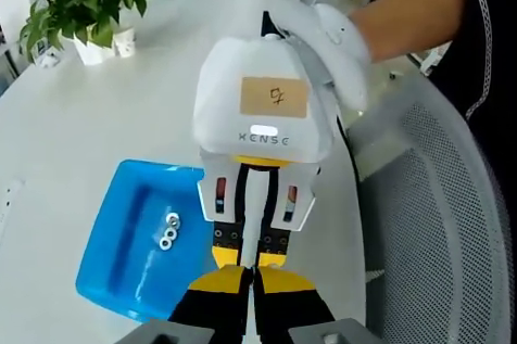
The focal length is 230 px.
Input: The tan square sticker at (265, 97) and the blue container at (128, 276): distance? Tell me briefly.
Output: approx 245 mm
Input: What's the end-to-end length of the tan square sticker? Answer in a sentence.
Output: I'd put the tan square sticker at 25 mm.
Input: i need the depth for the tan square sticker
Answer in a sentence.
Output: The tan square sticker sits about 83 mm away.
